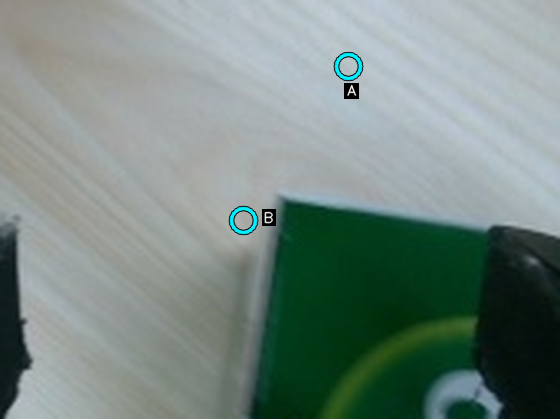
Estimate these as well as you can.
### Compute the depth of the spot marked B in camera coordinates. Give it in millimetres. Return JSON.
{"estimate_mm": 196}

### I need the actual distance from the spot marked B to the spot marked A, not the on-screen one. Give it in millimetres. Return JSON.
{"estimate_mm": 53}

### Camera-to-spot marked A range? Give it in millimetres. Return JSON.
{"estimate_mm": 206}

